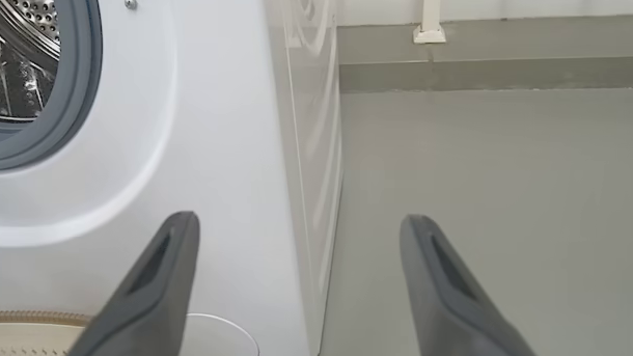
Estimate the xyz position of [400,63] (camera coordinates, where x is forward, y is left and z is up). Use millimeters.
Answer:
(1061, -170, 235)

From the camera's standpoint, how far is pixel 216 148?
37.8 centimetres

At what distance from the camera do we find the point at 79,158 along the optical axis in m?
0.422

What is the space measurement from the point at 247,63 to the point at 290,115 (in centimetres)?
6.4

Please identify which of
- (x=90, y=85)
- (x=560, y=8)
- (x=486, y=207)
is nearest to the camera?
(x=90, y=85)

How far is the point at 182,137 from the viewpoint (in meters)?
0.374

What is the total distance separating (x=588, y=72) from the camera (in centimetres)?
104.9

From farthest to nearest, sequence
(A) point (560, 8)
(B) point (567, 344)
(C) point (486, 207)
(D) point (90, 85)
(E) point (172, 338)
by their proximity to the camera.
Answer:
(A) point (560, 8) → (C) point (486, 207) → (B) point (567, 344) → (D) point (90, 85) → (E) point (172, 338)

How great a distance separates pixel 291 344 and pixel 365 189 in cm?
38.0

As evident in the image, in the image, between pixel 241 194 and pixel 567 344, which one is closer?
pixel 241 194

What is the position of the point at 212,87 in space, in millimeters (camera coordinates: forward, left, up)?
(346, 73, 62)

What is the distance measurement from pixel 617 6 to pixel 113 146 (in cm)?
119.7

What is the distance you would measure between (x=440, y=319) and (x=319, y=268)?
0.484 m

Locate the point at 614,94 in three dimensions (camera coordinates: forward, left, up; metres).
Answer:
(1.032, -0.584, 0.163)

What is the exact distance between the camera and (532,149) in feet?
2.950

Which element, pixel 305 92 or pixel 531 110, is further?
pixel 531 110

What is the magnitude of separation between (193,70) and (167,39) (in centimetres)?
3.0

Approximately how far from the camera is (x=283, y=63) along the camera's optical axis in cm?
35.8

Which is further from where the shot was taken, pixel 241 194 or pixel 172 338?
pixel 241 194

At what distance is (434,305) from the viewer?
3.36 inches

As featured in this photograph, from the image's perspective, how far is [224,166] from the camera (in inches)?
15.21

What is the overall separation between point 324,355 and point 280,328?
0.412ft

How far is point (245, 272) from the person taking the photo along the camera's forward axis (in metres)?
0.452
